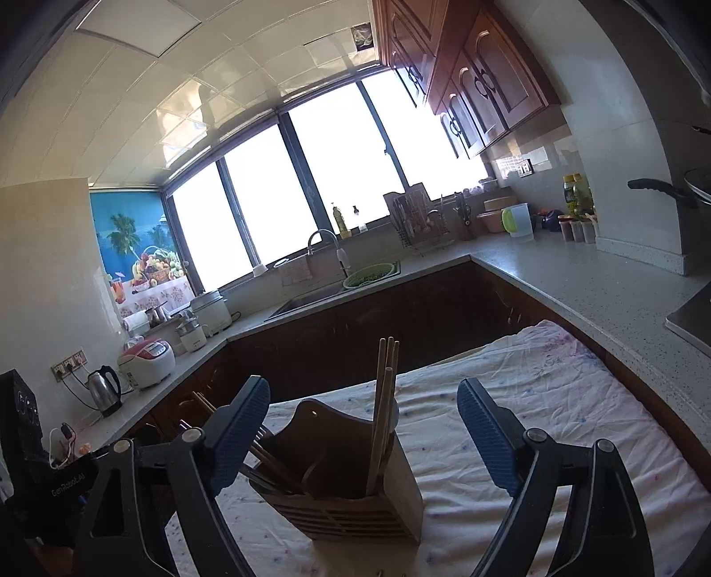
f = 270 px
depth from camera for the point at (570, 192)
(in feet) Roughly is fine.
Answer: roughly 3 feet
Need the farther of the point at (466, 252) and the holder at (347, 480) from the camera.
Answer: the point at (466, 252)
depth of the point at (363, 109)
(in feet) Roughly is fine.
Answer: roughly 5 feet
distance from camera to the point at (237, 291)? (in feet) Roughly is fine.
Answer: roughly 7 feet
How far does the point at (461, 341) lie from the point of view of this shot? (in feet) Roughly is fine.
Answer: roughly 4 feet
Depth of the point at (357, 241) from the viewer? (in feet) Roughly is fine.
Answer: roughly 6 feet
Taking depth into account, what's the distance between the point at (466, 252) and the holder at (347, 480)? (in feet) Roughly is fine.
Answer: roughly 4 feet
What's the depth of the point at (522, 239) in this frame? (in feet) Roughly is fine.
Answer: roughly 3 feet
